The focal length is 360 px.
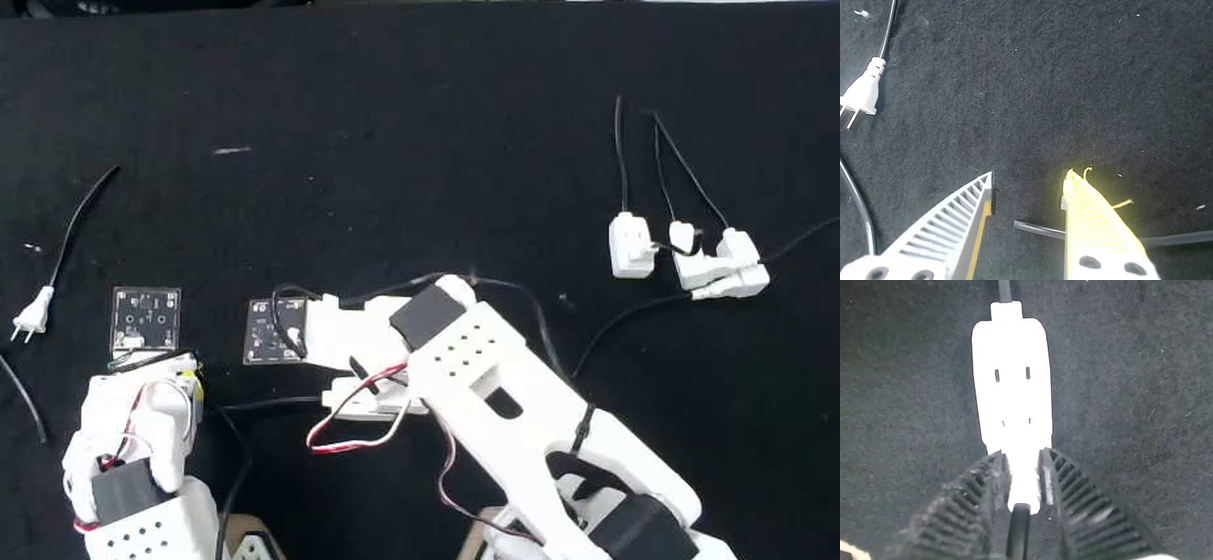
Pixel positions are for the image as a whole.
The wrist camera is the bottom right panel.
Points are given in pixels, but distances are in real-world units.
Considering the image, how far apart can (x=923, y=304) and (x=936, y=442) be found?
0.059m

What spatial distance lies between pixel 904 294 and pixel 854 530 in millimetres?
113

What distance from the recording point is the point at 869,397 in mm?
157

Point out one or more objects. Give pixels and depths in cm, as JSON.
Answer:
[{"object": "white plug", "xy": [1025, 493], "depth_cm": 12.7}, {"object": "outlet", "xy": [1013, 385], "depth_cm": 13.6}]

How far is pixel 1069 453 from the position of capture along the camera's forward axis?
0.564 ft

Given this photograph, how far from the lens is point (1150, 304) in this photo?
0.148 m

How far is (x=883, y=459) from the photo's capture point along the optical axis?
168 millimetres

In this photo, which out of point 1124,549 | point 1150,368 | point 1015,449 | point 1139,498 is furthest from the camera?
point 1139,498

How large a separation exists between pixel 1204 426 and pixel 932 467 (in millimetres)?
129

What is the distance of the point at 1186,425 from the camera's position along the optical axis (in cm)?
17.0

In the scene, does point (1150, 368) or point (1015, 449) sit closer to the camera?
point (1015, 449)

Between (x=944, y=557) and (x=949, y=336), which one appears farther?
(x=949, y=336)

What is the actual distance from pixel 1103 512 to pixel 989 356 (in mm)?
71

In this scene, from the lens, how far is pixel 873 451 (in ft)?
0.545

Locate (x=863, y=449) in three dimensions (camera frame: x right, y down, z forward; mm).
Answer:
(-71, 13, 166)

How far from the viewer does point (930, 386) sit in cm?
15.6

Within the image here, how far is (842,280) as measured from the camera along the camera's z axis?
13.9 cm

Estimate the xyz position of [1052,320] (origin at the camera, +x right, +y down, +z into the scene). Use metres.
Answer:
(0.011, -0.041, 0.148)
